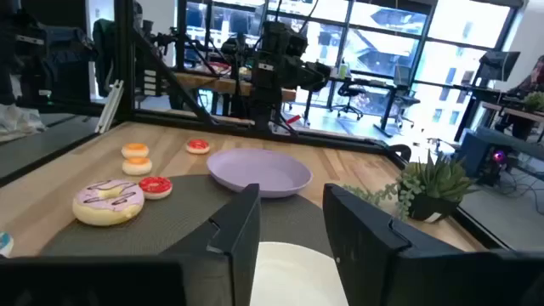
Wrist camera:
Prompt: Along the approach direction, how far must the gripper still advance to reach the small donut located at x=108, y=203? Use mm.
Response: 192 mm.

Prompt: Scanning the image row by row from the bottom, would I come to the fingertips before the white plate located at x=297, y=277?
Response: No.

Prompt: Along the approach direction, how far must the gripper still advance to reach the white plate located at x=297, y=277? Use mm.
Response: 141 mm.

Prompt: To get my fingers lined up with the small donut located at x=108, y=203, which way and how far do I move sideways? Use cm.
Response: 20.7 cm left.

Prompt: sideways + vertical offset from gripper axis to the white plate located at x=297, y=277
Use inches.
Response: 0.7 in right; 7.1 in down.

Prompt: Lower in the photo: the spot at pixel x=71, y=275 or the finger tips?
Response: The spot at pixel x=71, y=275.

